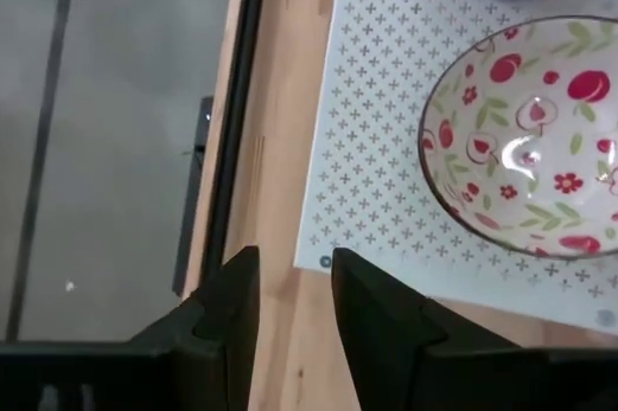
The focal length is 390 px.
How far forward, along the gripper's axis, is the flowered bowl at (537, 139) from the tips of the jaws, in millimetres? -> 127
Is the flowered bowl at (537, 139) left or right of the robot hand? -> right
